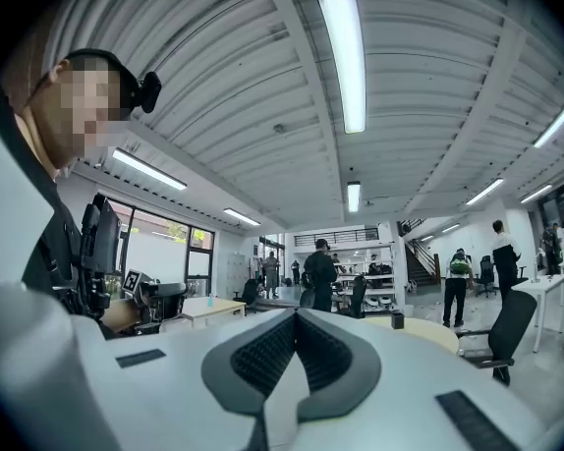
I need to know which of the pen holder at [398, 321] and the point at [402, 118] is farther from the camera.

the point at [402, 118]

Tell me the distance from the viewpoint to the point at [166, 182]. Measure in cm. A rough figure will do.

about 193 cm

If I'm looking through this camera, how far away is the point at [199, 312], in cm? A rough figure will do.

about 157 cm

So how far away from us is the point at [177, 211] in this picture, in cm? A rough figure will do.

about 351 cm

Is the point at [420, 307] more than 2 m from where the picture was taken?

yes

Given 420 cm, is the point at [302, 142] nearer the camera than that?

yes

